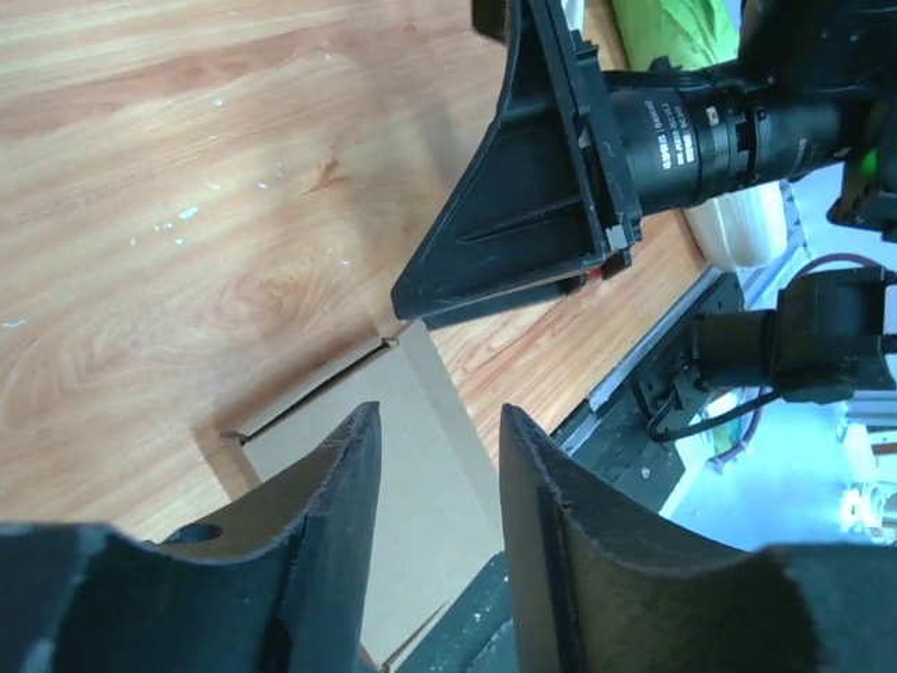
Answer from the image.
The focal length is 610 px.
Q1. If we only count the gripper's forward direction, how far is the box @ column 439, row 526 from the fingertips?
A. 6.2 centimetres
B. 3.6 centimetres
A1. B.

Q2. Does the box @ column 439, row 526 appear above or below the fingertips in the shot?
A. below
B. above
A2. A.

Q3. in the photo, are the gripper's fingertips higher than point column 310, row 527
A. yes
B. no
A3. A.

